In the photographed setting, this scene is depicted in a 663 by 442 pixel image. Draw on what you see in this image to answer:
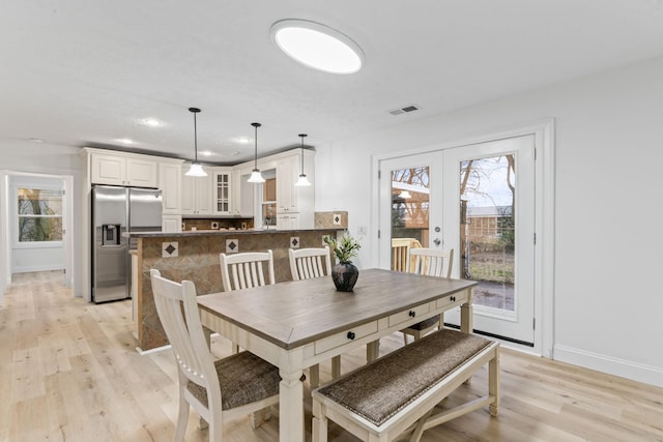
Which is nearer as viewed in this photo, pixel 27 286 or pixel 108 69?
pixel 108 69

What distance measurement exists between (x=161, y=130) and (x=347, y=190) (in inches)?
98.8

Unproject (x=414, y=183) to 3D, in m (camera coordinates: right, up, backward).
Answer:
(0.98, 0.44, -3.81)

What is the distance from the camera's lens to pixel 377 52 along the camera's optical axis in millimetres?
2230

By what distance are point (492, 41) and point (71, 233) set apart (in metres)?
6.03

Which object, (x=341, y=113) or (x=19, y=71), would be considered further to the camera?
(x=341, y=113)

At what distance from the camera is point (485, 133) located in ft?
10.5

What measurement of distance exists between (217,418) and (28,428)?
141 cm

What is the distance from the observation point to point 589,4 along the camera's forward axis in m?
1.75

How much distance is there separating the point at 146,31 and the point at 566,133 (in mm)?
3206

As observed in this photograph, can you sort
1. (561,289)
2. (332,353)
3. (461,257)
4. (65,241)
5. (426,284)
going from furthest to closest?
(65,241) → (461,257) → (561,289) → (426,284) → (332,353)

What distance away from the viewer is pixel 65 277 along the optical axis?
5926mm

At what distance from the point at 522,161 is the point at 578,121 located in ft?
1.63

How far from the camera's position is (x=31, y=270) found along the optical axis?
23.7 feet

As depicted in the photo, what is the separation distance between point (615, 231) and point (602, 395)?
1.20m

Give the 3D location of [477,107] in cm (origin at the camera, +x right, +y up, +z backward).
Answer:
(146, 114, -325)

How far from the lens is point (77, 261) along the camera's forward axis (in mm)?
5074

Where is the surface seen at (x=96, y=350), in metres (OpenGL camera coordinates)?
(-2.14, -1.18, -2.96)

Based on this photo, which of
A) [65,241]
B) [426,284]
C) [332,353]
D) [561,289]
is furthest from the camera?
[65,241]

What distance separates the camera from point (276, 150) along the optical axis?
528 centimetres

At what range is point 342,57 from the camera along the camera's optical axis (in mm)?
2121

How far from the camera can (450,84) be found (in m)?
2.76

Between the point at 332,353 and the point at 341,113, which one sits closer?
the point at 332,353
